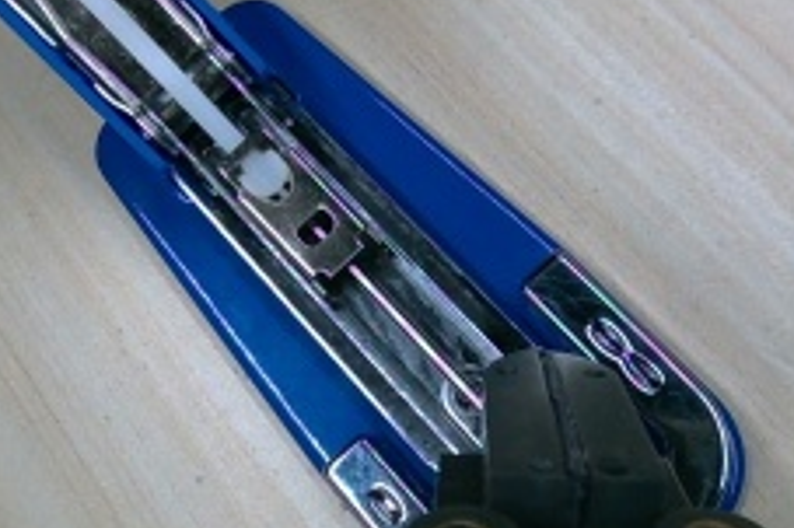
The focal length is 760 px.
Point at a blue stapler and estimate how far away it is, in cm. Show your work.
Position in the image: (369, 274)
Endpoints: (229, 342), (428, 136)
Apparent size = sqrt((428 - 229)^2 + (342 - 136)^2) = 286 px
True size ≈ 5.2 cm
Depth = focal length * true size / apparent size = 760 * 5.2 / 286 = 13.8 cm
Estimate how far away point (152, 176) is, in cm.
14.3
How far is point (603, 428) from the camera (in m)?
0.087
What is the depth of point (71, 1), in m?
0.124
